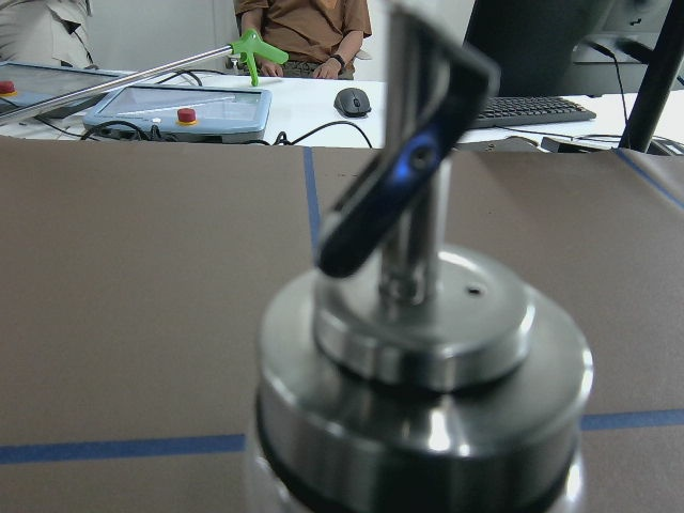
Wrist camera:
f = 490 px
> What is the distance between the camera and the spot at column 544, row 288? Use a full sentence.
Along the camera's viewing axis, the spot at column 544, row 288 is 38.9 centimeters out.
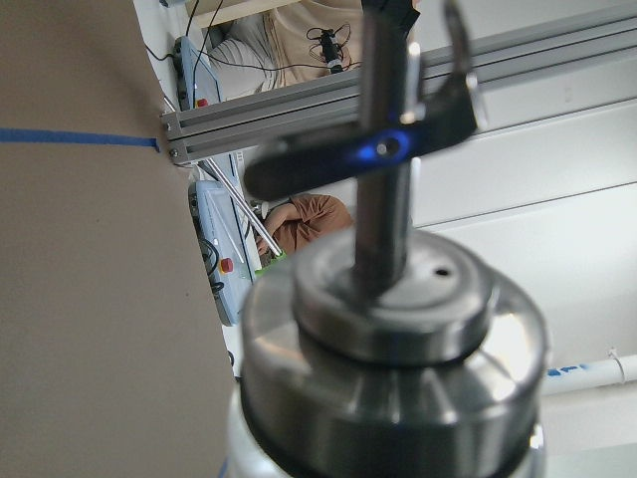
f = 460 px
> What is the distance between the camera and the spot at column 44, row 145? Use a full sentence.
Along the camera's viewing axis, the spot at column 44, row 145 is 35.4 centimeters out.
